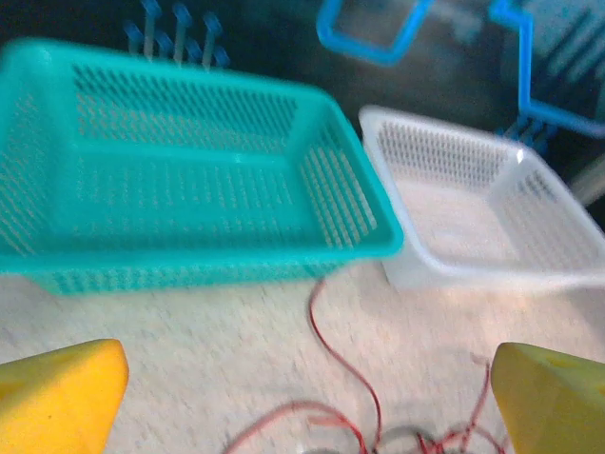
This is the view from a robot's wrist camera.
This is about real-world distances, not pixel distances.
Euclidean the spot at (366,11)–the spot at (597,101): 45.8 centimetres.
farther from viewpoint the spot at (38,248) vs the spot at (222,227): The spot at (222,227).
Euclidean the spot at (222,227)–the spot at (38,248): 17.4 centimetres.
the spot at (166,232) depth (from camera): 39.2 centimetres.
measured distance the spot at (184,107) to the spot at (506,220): 53.6 centimetres.
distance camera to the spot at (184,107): 43.6 centimetres.
